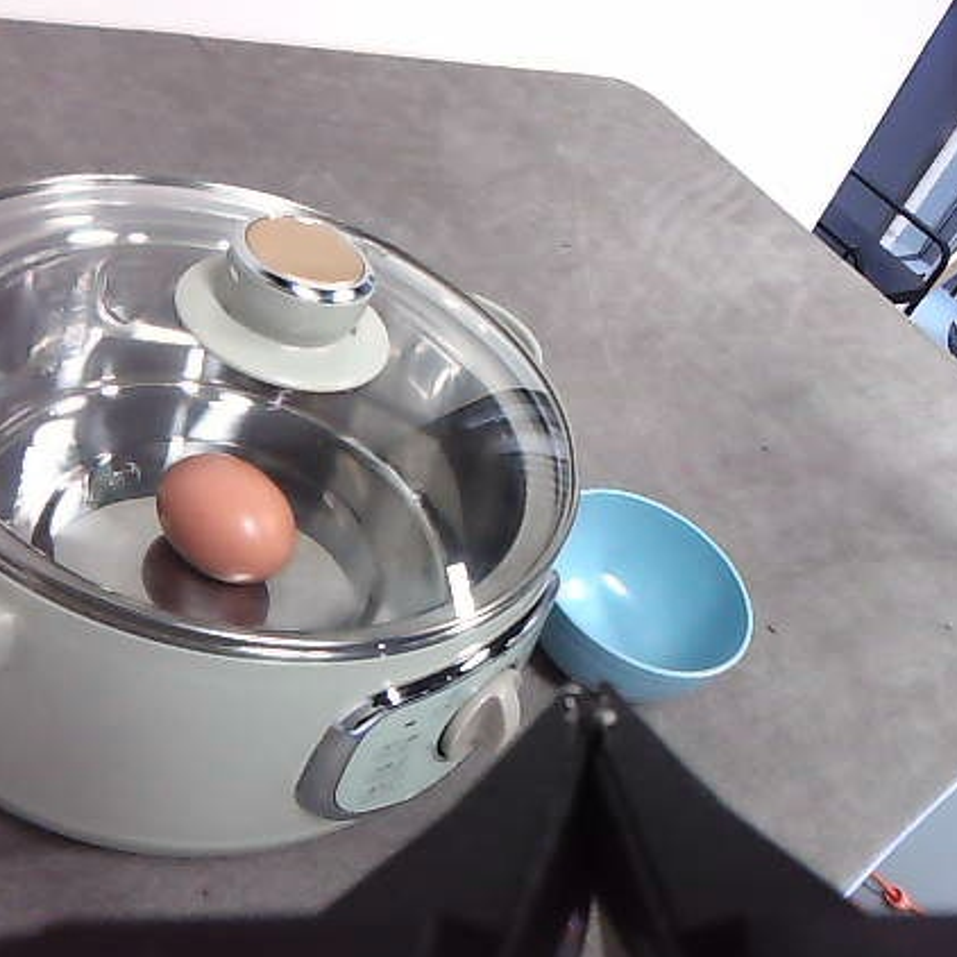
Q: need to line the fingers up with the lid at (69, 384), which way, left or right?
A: left
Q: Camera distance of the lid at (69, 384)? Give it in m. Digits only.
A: 0.407
